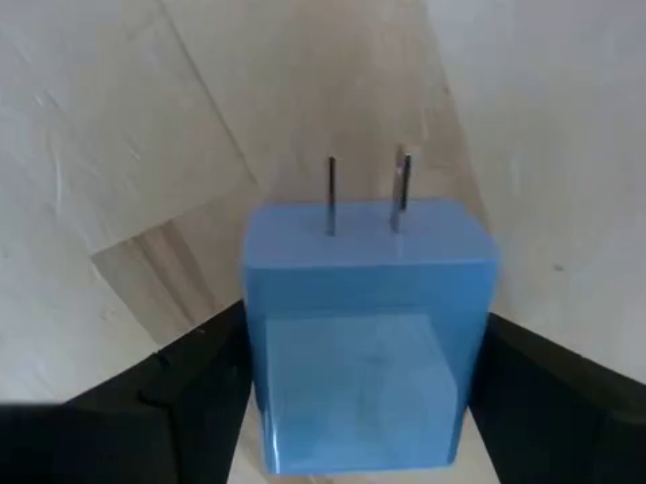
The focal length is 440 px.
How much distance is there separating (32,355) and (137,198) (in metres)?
0.054

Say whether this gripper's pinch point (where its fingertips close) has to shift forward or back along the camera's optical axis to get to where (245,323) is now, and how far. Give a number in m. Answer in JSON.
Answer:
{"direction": "back", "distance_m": 0.018}

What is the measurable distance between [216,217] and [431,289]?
48 millimetres

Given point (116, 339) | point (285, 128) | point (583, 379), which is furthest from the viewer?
point (116, 339)

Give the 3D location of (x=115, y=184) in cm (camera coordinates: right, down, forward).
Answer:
(-4.4, -1.2, 9.1)

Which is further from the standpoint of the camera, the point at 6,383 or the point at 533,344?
the point at 6,383

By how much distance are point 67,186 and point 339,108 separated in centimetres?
5.9

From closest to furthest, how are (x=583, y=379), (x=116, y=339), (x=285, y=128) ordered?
(x=583, y=379)
(x=285, y=128)
(x=116, y=339)

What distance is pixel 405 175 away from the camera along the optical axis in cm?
9.2

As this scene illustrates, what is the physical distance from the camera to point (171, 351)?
0.075 m

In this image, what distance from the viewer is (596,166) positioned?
0.313 ft

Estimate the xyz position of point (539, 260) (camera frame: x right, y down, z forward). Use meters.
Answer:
(0.051, 0.004, 0.105)

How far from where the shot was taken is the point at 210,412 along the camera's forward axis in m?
0.073

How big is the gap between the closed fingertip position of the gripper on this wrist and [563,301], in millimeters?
53

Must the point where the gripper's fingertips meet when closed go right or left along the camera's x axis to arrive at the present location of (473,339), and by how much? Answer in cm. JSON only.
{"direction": "right", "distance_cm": 2.1}

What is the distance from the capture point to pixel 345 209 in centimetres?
9.3

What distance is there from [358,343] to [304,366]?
11 millimetres

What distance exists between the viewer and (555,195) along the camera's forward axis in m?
0.098

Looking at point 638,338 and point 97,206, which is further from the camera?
point 638,338

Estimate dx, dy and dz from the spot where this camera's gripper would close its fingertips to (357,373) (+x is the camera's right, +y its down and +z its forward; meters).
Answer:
(-0.001, 0.006, -0.025)

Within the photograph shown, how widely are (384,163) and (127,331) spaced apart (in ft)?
0.243

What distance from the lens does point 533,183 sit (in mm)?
96

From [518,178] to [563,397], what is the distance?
4.8cm

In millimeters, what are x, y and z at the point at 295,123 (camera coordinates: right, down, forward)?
(-6, -24, 87)

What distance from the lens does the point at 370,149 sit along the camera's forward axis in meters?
0.091

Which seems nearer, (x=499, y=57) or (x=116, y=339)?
(x=499, y=57)

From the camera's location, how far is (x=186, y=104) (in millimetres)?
85
